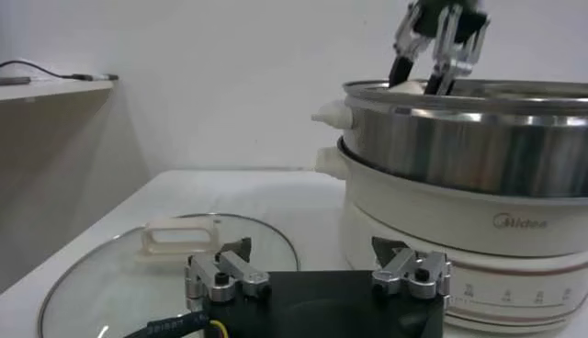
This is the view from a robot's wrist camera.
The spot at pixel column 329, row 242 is 0cm above the table.
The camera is 25cm above the table.
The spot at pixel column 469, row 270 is 8cm above the table.
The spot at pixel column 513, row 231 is 12cm above the table.
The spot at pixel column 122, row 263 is 0cm above the table.
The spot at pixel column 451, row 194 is 15cm above the table.
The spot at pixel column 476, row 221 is 13cm above the table.
